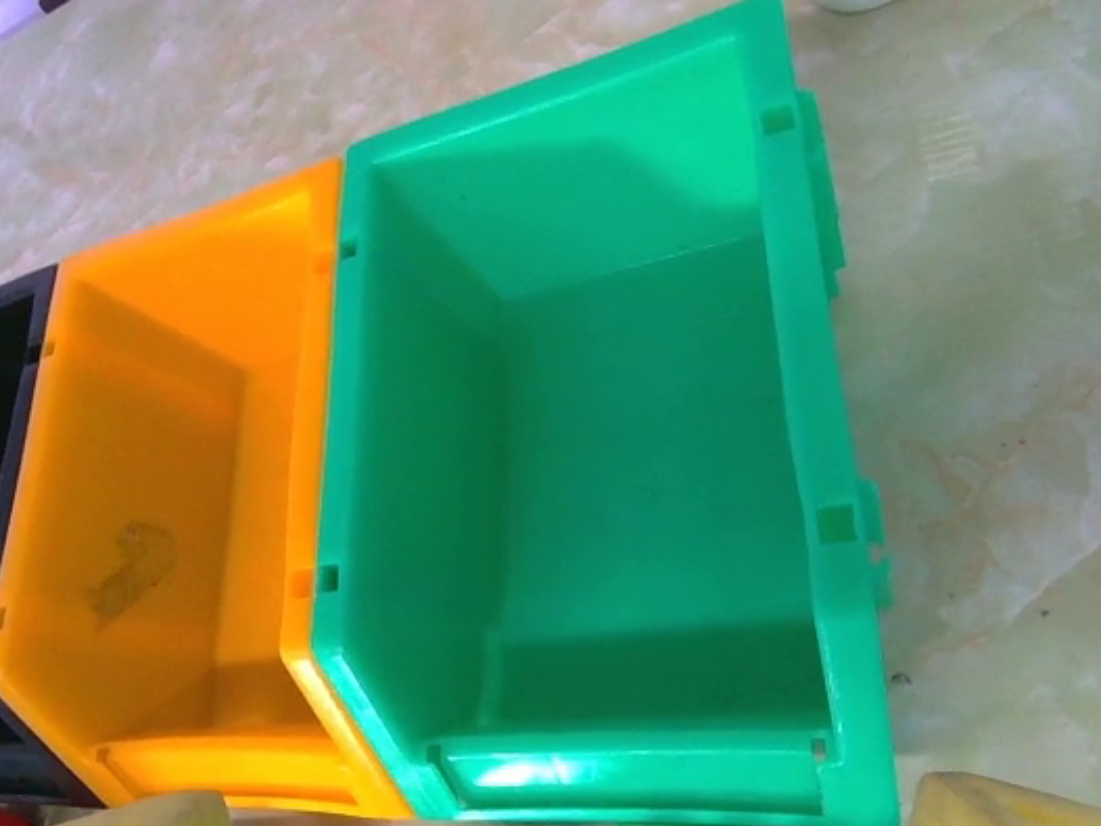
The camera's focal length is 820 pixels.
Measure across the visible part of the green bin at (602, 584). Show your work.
True size ≈ 18.7 cm
Edges: (575, 67), (610, 821)
Size in pixels = √((610 - 575)² + (821 - 67)²) = 755 px
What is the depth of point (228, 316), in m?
0.302
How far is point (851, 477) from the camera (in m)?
0.149
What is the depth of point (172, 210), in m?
0.390
